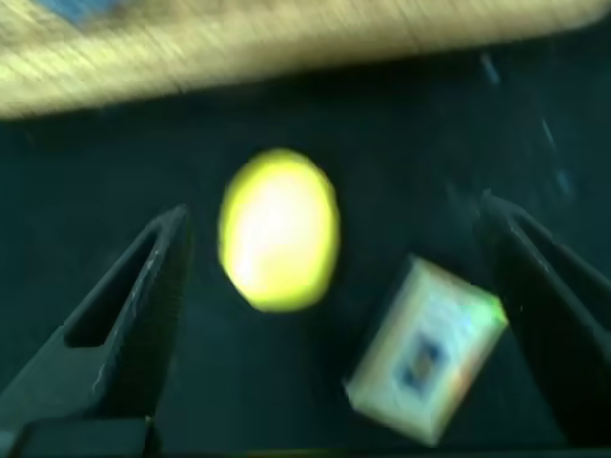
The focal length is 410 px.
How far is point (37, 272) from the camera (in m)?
0.248
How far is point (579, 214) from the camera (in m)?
0.268
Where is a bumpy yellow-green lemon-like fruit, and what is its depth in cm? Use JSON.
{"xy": [278, 246], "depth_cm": 20.3}
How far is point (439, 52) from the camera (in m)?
0.250
